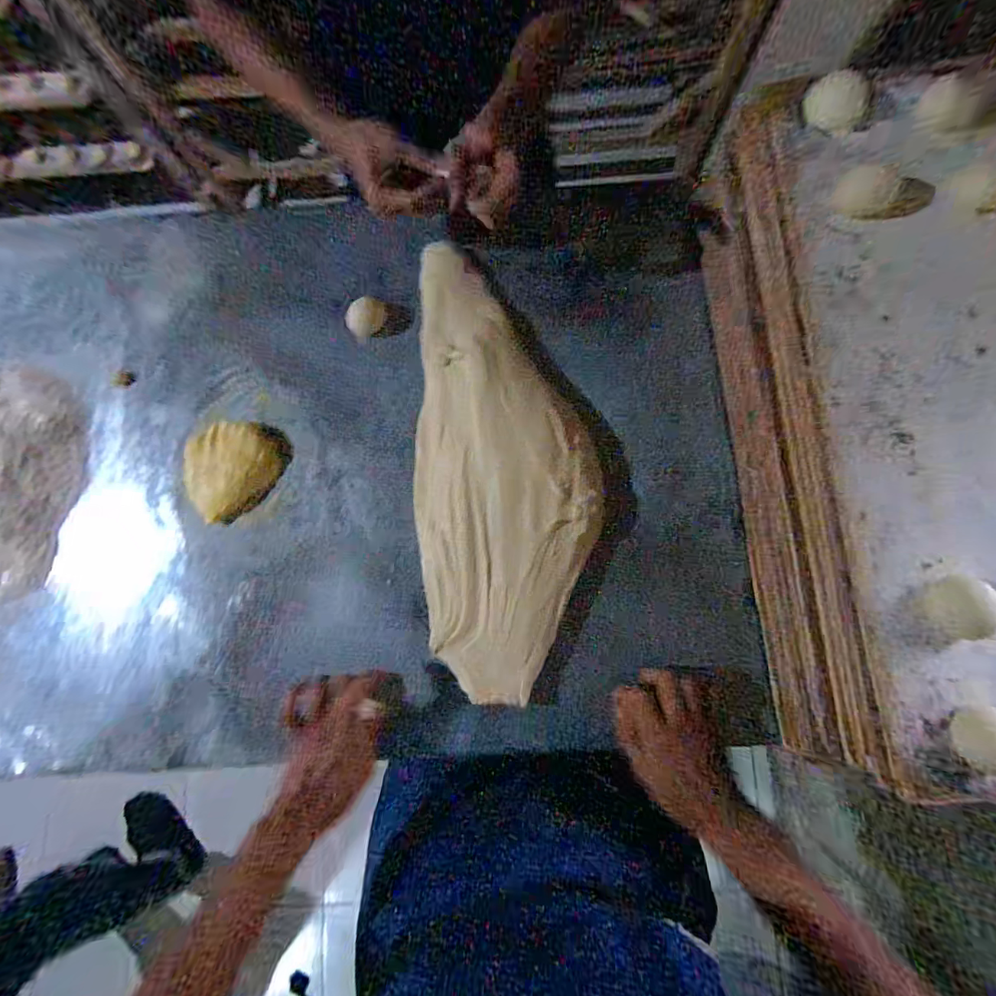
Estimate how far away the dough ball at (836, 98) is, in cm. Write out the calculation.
Opposite edges: (801, 102), (871, 102)
Real span ≈ 6.1 cm
Span in the image = 871 - 801 = 70 px
Focal length ≈ 460 px
Depth = focal length · real span / span in the image = 460 · 6.1 / 70 = 40.1 cm
